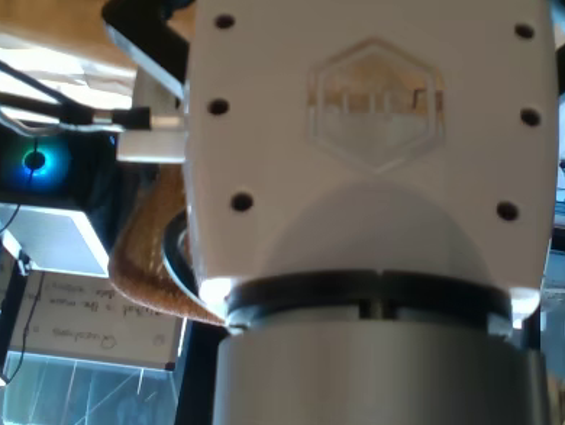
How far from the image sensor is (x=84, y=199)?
171.7 centimetres

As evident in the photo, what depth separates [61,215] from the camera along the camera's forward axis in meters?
1.74

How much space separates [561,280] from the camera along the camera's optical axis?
9.182 feet

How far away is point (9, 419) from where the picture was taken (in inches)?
115.60

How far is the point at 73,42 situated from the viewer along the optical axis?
1.562 ft

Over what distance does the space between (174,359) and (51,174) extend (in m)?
0.85

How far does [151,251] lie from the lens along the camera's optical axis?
4.984 ft

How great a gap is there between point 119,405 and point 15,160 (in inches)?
58.68

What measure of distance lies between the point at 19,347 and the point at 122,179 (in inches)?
23.14

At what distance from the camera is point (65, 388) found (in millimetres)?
3002

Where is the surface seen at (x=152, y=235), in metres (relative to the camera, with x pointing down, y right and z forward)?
(0.041, -0.228, 1.552)

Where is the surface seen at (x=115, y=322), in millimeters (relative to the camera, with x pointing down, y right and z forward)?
(302, -459, 2441)

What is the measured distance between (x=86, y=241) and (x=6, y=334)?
20.72 inches

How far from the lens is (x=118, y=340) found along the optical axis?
2.42m

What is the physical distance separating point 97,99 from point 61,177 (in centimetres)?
122.2

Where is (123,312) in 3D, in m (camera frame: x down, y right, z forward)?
(0.275, -0.438, 2.452)

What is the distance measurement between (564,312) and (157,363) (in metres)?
1.27

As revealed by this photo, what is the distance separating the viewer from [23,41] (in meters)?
0.48
